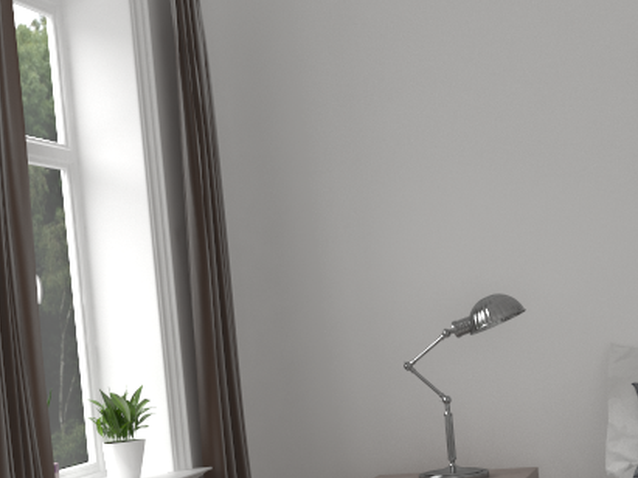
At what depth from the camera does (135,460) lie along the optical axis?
507 cm

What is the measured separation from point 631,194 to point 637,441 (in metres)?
1.05

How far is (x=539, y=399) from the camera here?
5794 mm

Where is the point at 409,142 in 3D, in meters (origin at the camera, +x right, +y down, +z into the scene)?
(0.37, -0.41, 5.98)

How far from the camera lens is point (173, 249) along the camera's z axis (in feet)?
18.1

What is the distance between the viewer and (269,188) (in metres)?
6.14

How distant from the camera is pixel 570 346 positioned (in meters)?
5.77

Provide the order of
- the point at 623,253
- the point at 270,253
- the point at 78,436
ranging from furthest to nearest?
1. the point at 270,253
2. the point at 623,253
3. the point at 78,436

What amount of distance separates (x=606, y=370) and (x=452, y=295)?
69 centimetres

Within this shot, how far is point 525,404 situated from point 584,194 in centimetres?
88

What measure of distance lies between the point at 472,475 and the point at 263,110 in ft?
6.23

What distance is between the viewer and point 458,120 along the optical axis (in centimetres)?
593

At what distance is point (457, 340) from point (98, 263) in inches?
61.3

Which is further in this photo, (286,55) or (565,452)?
(286,55)

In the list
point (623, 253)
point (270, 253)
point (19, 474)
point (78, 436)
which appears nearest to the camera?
point (19, 474)

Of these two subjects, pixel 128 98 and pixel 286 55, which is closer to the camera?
pixel 128 98

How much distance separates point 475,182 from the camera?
5902mm

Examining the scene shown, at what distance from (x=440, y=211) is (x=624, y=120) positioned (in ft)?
2.65

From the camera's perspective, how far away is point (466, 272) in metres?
5.90

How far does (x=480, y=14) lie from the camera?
5921 mm

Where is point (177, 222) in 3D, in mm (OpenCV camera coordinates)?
(-572, -67, 5587)

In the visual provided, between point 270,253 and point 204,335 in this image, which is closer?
point 204,335

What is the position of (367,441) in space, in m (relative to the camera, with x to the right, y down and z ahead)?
(0.21, 0.88, 5.98)
